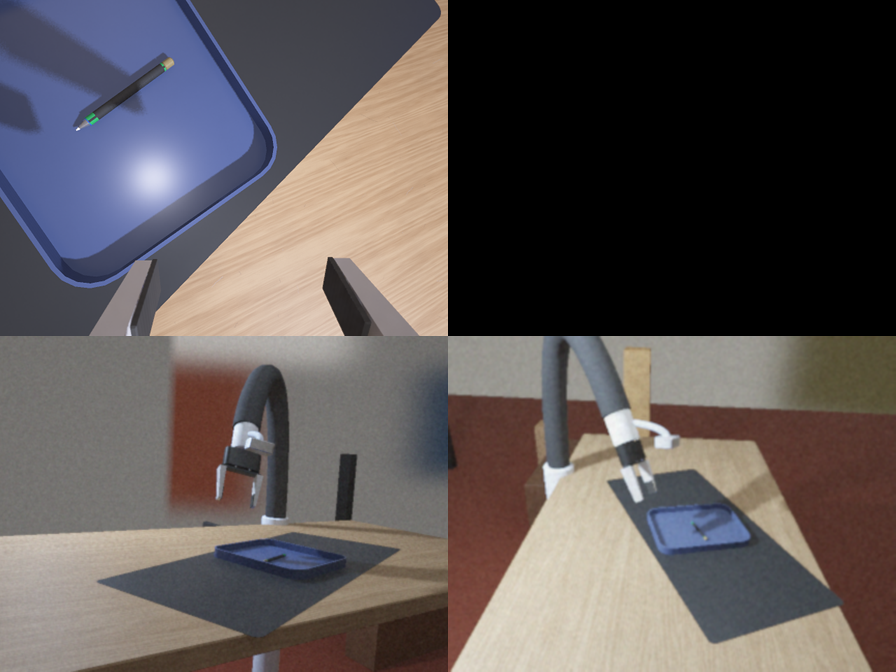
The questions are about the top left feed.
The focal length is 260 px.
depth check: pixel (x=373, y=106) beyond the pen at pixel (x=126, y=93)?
Yep
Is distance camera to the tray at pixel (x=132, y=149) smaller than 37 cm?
Yep
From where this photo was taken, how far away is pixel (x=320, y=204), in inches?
Around 9.5 in
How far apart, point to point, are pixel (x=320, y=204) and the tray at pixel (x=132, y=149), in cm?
Around 17.2 cm
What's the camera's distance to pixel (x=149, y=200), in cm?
Around 20.5 cm
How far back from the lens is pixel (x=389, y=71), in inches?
Around 10.9 in
